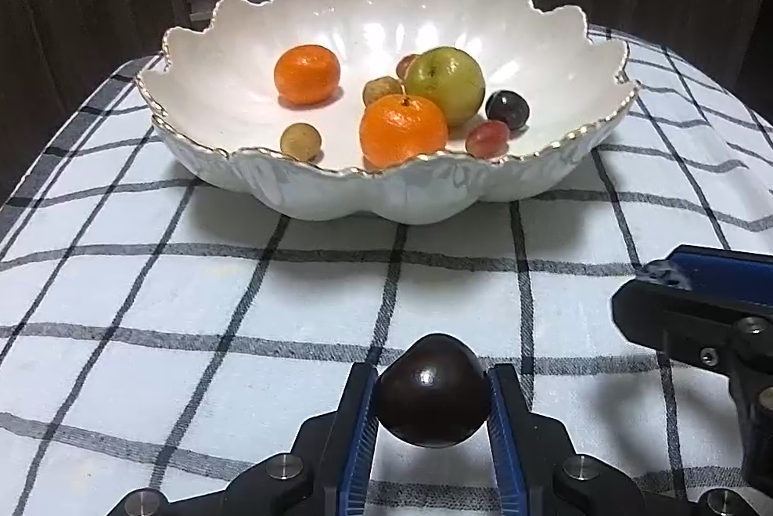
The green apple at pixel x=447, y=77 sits 26 cm from the camera.
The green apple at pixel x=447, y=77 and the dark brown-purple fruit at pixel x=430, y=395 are 20 cm apart.
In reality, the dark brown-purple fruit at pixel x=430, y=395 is 3 cm wide.
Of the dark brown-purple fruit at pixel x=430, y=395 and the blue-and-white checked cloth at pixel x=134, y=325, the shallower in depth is the dark brown-purple fruit.
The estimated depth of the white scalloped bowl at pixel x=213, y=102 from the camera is 27 cm.
